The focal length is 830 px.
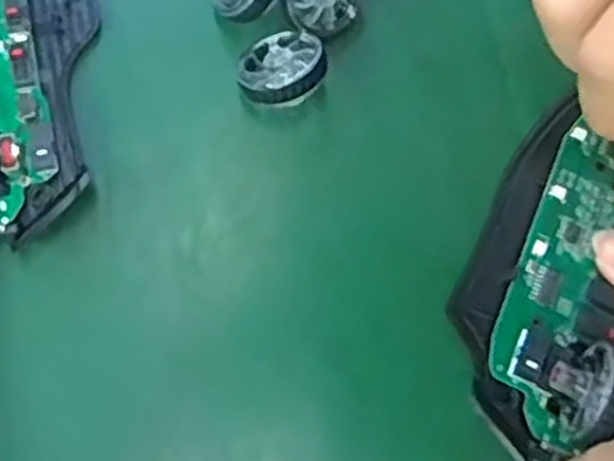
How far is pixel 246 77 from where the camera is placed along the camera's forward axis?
0.767ft

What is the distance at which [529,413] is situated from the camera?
237 millimetres

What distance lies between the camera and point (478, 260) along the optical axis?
0.241m

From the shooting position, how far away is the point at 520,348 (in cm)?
23.2

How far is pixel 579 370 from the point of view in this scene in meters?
0.223

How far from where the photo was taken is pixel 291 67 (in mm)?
232

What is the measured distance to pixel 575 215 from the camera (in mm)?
242

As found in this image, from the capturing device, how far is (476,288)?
0.239 metres

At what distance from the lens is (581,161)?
0.244 m
